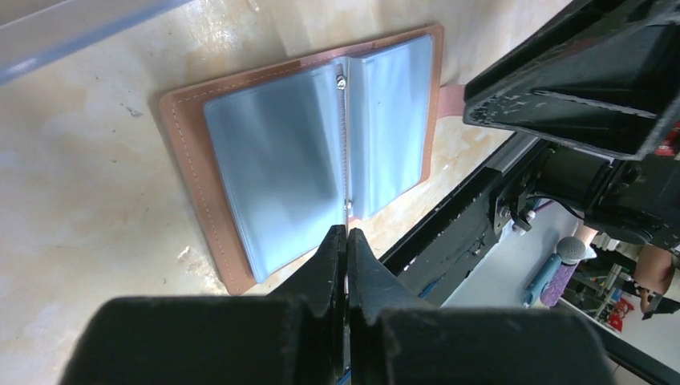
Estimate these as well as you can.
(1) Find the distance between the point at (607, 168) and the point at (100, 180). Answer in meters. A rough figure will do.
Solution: About 0.43 m.
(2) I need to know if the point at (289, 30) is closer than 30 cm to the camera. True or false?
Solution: True.
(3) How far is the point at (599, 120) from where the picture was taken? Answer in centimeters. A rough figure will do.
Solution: About 16 cm.
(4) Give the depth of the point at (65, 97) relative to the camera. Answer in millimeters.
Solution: About 103 mm.
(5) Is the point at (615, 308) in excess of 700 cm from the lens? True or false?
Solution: False.
